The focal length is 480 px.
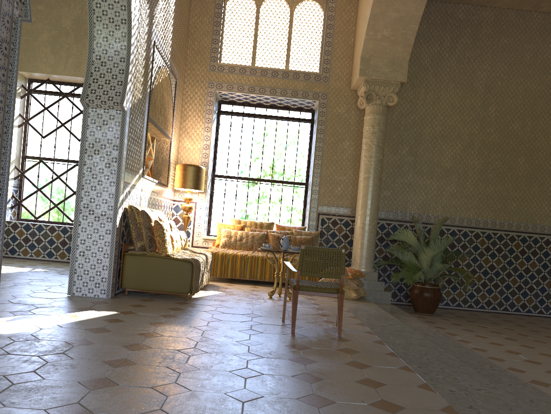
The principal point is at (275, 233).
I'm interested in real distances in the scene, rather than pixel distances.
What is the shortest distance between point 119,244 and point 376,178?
6.72 meters

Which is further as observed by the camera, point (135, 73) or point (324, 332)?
point (135, 73)

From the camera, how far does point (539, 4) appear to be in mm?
12674

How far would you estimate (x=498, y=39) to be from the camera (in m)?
13.1

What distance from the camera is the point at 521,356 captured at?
317 inches

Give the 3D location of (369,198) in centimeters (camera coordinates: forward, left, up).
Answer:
(1208, -239, 90)

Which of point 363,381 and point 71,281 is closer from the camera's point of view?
point 363,381

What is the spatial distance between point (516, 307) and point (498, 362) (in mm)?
6533

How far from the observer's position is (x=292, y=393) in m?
4.08

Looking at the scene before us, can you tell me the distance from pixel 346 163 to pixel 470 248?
4.14 meters

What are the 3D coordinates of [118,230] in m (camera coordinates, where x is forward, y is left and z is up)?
(8.09, 2.66, 0.05)

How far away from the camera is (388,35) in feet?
37.7

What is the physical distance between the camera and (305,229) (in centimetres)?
1340

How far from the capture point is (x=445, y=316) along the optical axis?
465 inches

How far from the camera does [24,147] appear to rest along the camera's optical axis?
13.3m

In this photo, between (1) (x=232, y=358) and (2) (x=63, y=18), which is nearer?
(1) (x=232, y=358)

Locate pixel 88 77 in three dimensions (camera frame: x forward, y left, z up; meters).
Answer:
(7.74, 3.04, 2.53)

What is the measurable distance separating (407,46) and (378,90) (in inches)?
47.8

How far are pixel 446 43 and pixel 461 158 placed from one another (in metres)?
3.17

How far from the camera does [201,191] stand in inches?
485

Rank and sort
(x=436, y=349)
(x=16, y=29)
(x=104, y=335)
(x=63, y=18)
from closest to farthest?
(x=16, y=29)
(x=104, y=335)
(x=436, y=349)
(x=63, y=18)

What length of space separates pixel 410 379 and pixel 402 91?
9993 mm

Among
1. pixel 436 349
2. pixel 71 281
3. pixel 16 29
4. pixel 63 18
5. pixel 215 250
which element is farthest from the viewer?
pixel 63 18
